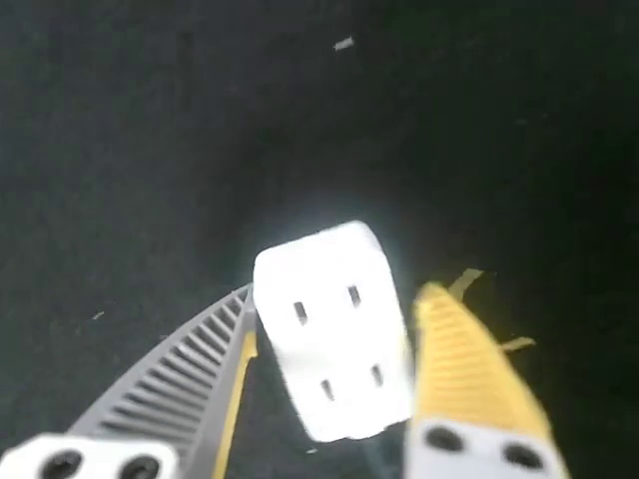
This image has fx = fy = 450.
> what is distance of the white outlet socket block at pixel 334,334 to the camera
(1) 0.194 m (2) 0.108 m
(2) 0.108 m
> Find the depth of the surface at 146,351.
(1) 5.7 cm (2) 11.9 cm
(2) 11.9 cm
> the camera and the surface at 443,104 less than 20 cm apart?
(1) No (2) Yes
(2) Yes
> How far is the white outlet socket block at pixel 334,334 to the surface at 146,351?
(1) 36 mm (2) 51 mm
(2) 51 mm
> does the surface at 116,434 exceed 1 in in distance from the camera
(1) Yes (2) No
(1) Yes
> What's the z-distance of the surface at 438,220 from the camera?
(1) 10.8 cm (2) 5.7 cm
(1) 10.8 cm
